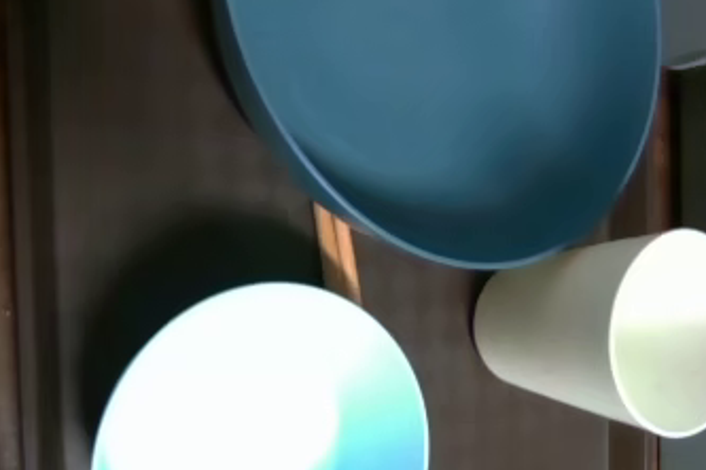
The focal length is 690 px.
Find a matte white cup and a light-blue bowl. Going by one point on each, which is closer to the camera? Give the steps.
Matte white cup: pixel (609, 322), depth ≈ 23.2 cm
Light-blue bowl: pixel (261, 449), depth ≈ 26.6 cm
Depths: 23.2 < 26.6
Closer to the camera: matte white cup
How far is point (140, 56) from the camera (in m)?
0.248
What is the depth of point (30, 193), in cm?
23.3
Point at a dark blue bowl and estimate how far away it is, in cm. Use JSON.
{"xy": [439, 53], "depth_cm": 29.7}
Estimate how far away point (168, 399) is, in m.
0.248
